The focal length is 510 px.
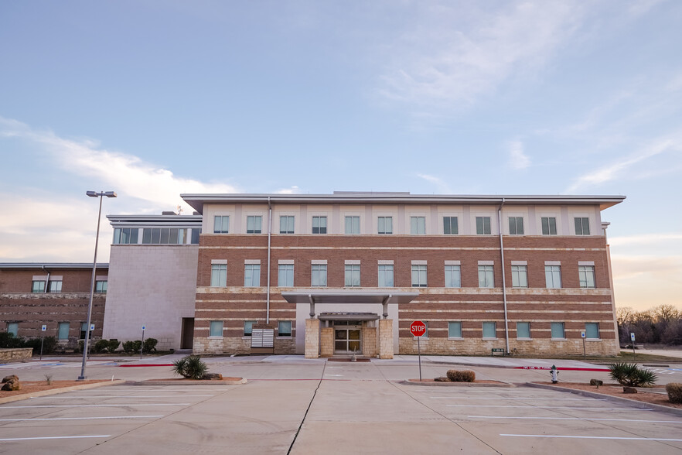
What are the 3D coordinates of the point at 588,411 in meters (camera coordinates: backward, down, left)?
(-14.97, 5.43, -7.31)

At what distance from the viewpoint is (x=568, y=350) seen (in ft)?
139

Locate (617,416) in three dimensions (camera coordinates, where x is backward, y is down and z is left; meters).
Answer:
(-13.96, 5.22, -7.63)

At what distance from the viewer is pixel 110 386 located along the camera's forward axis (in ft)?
70.9

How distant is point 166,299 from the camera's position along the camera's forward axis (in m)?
48.1

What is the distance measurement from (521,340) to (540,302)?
3.61 m

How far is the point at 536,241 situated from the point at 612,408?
29882mm

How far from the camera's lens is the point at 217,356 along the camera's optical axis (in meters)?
40.9

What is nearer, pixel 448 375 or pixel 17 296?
pixel 448 375

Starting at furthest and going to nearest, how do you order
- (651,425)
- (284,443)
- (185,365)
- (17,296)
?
(17,296), (185,365), (651,425), (284,443)

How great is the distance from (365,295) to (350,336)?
208 inches

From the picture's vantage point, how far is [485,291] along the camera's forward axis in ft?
141

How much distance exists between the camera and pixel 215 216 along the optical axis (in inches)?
1742

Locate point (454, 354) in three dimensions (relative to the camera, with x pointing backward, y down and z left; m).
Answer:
(-41.97, 10.49, -9.40)

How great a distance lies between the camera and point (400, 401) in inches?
658

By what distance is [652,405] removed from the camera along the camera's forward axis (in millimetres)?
15492

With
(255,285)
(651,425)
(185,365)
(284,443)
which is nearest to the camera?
(284,443)

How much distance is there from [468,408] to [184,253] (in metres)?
38.9

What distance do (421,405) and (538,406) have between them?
3.69 m

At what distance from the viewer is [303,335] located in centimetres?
4253

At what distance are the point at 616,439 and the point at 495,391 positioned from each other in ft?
32.1

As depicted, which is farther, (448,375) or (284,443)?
(448,375)

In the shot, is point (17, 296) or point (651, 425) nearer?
point (651, 425)
